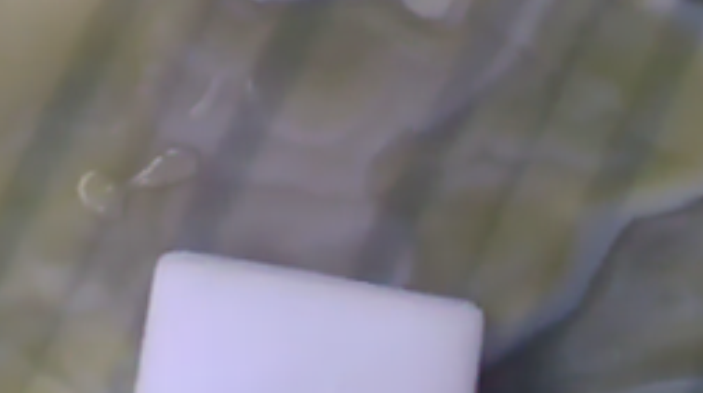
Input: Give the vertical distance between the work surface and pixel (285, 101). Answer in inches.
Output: 0.0 inches.
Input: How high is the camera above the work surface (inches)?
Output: 11.3 inches.
